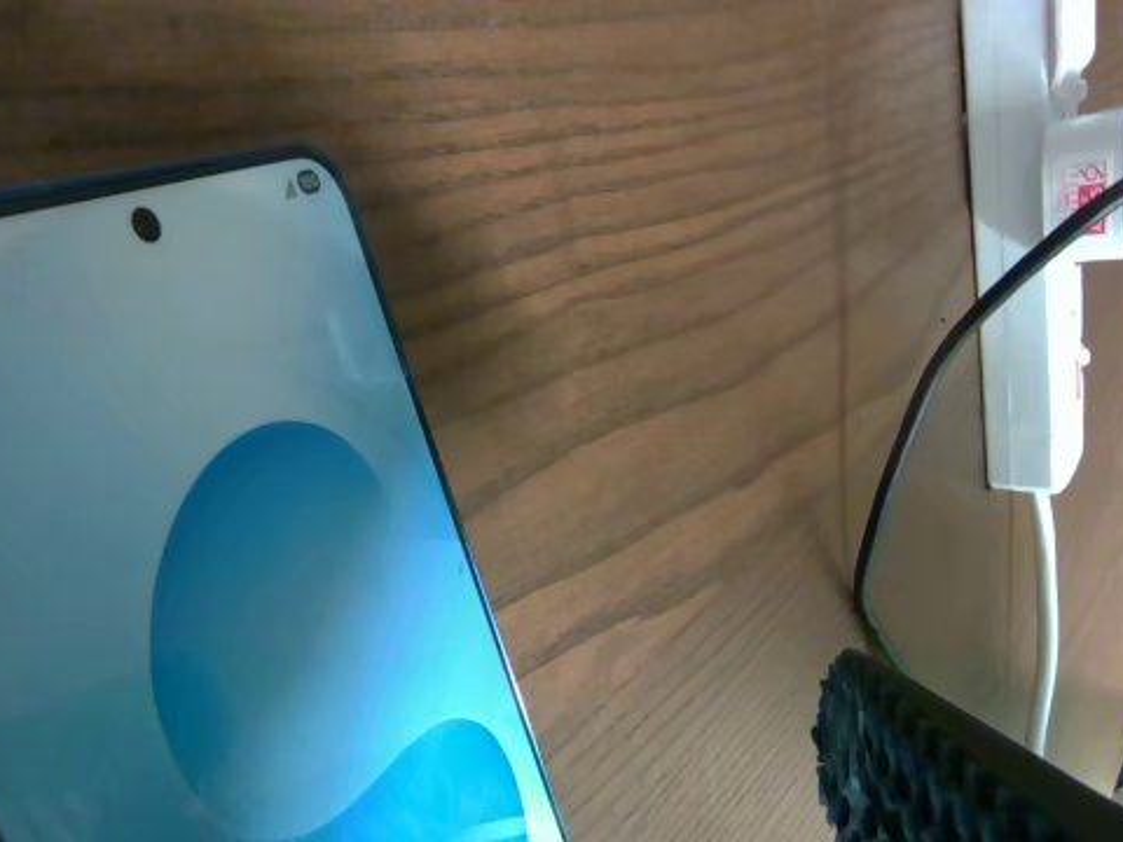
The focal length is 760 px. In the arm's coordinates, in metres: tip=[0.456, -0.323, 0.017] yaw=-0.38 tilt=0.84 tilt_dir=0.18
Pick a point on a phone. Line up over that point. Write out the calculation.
Phone: at (111, 548)
Where the gripper would land: (370, 634)
Gap right in the image ≈ -0.036 m
Gap up in the image ≈ 0.018 m
Image right, in the arm's axes = (cos(yaw), sin(yaw)) = (cos(-0.38), sin(-0.38)) = (0.929, -0.371)
Image up, in the arm's axes = (-sin(yaw), cos(yaw)) = (0.371, 0.929)
Move = gap right × image right + gap up × image up = -0.036 × (0.929, -0.371) + 0.018 × (0.371, 0.929) = (-0.027, 0.030) m
Target = tip + move = (0.456, -0.323) + (-0.027, 0.030) = (0.429, -0.293) m
Length of the move = √((-0.027)² + 0.030²) = 0.040 m
Already lined up (within 0.02 m)? 0.040 ≥ 0.02, so no
